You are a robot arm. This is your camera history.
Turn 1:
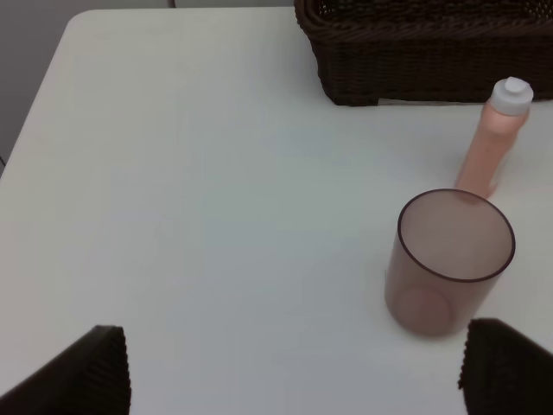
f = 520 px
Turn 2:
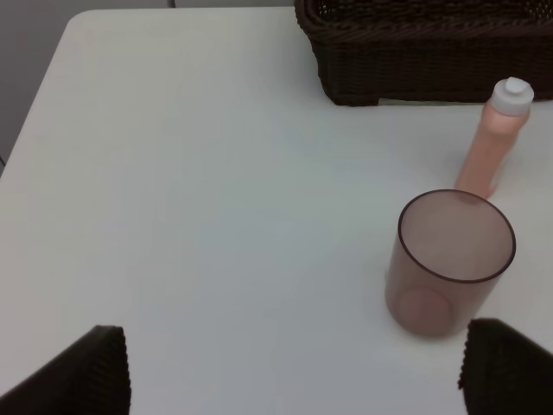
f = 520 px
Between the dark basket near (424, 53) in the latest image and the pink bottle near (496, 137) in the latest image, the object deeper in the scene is the dark basket.
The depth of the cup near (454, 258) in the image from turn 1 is 38.5 cm.
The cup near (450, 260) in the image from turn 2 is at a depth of 38.7 cm.
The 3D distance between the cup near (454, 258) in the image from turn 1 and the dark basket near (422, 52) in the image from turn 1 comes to 20.2 cm.
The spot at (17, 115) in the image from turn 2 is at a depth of 87.3 cm.
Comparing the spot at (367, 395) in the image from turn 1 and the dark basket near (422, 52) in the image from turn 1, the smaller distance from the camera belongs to the spot at (367, 395) in the image from turn 1.
